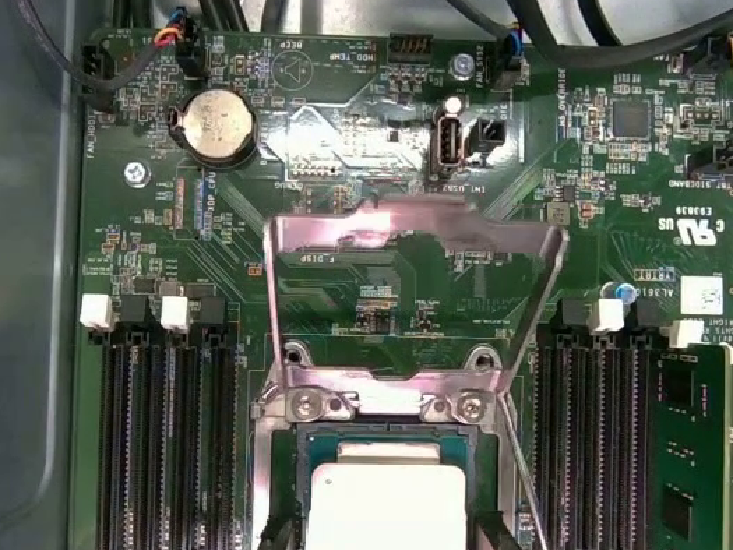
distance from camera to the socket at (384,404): 15.5 centimetres
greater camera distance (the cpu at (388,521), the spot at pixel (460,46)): the spot at pixel (460,46)
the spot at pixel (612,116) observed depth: 17.1 centimetres
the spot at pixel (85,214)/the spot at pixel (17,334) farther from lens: the spot at pixel (85,214)
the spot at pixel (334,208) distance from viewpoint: 16.4 centimetres
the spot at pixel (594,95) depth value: 17.1 centimetres
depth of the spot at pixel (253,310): 16.0 centimetres
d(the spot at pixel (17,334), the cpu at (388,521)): 10.7 centimetres
